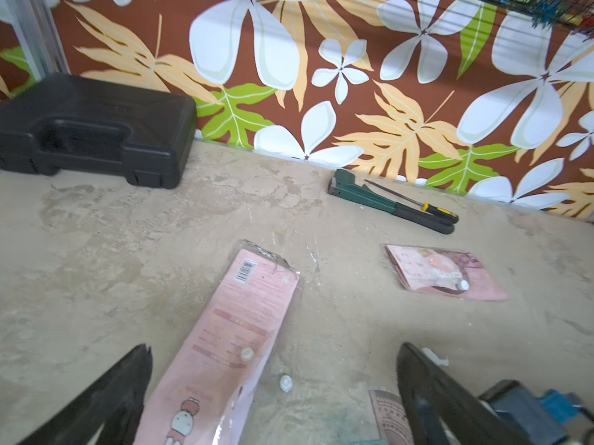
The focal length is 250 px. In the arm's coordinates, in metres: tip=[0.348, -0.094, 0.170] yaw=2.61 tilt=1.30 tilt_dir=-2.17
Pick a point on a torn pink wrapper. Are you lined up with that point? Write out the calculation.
Torn pink wrapper: at (198, 405)
Where the gripper would land if lowered vertically: (233, 435)
Error right in the picture ~ -0.032 m
Error up in the picture ~ 0.017 m
Picture right, in the arm's axes = (cos(yaw), sin(yaw)) = (cos(2.61), sin(2.61)) = (-0.862, 0.507)
Picture up, in the arm's axes = (-sin(yaw), cos(yaw)) = (-0.507, -0.862)
Move = error right * picture right + error up * picture up = -0.032 * (-0.862, 0.507) + 0.017 * (-0.507, -0.862) = (0.019, -0.031) m
Target = tip + move = (0.348, -0.094) + (0.019, -0.031) = (0.367, -0.125) m
Length of the move = sqrt(0.019**2 + (-0.031)**2) = 0.036 m
Lined up (within 0.02 m)? 0.036 >= 0.02, so no
